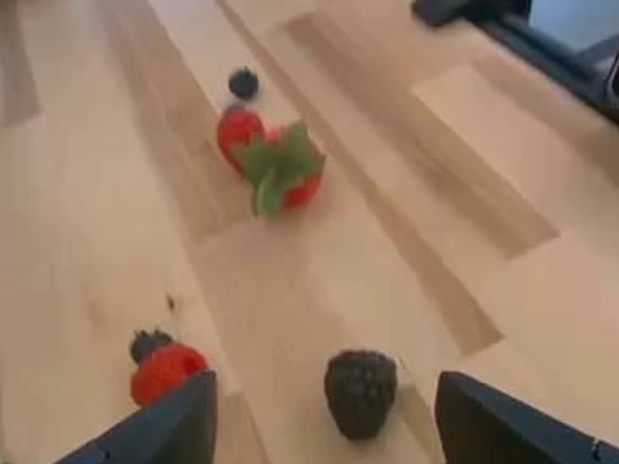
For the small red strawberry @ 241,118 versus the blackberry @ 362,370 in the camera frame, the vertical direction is up.
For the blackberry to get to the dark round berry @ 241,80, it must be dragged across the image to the left.
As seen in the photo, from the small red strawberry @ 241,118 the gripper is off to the right.
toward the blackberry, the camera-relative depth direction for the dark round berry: closer
